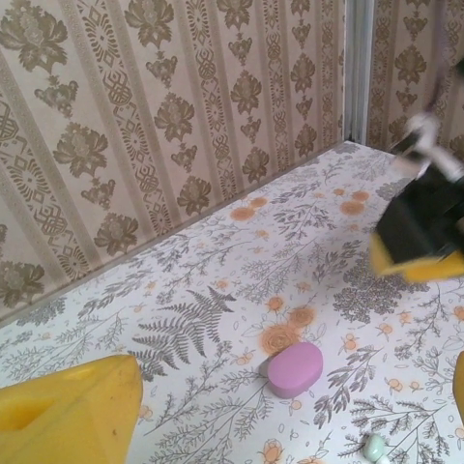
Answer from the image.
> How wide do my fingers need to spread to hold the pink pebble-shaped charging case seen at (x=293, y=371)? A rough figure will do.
6 cm
